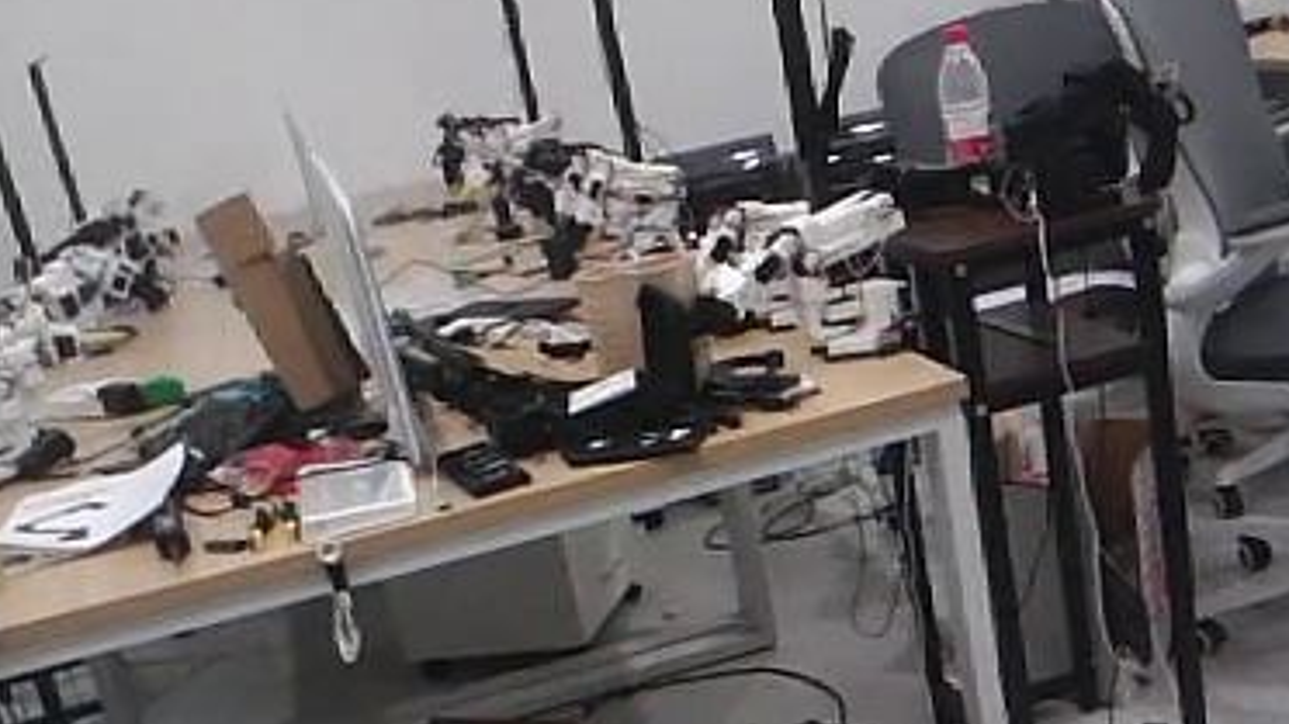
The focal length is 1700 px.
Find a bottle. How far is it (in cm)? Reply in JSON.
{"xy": [961, 88], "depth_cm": 225.8}
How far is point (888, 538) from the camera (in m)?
3.46
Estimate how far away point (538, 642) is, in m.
3.16
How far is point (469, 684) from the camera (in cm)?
313.3
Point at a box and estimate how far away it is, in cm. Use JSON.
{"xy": [278, 292], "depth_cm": 216.3}
